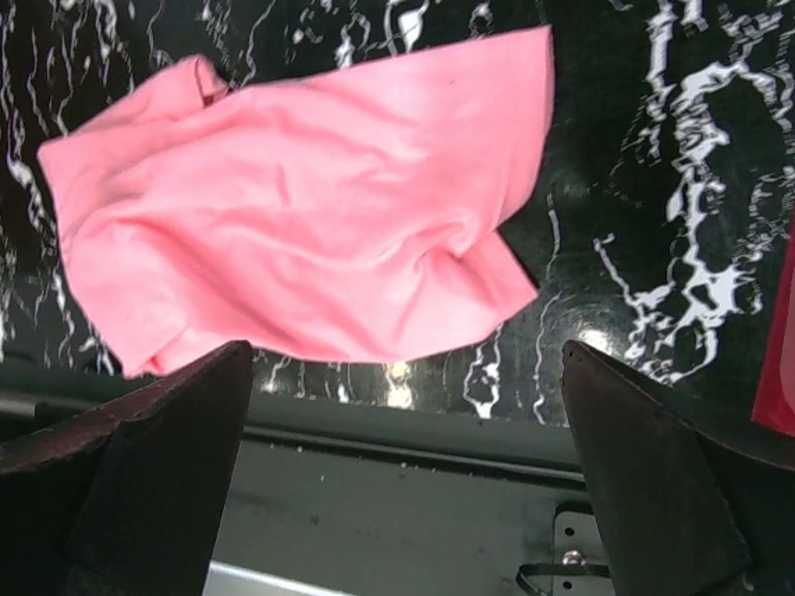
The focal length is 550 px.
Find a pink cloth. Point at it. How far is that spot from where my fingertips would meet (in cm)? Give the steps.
Where the fingertips would meet: pixel (402, 355), depth ≈ 14.9 cm
Pink cloth: pixel (312, 219), depth ≈ 37.0 cm
Forward = object depth − fingertip depth = 37.0 − 14.9 = 22.1 cm
Right of the fingertips ≈ -6.4 cm
Down from the fingertips ≈ -6.4 cm
Straight-line distance = √(forward² + right² + down²) = √(22.1² + (-6.4)² + (-6.4)²) = 23.9 cm
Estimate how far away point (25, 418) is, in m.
0.517
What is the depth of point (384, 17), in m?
0.343
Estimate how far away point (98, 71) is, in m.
0.422
